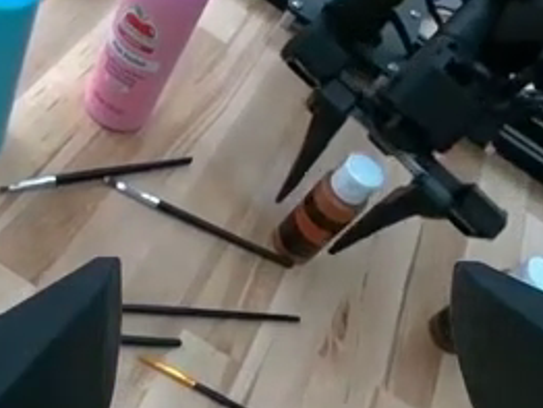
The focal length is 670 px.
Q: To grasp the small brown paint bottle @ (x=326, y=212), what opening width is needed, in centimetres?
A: Just about 3.3 centimetres.
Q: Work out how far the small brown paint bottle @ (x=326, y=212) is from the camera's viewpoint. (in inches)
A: It's about 17.3 inches away.
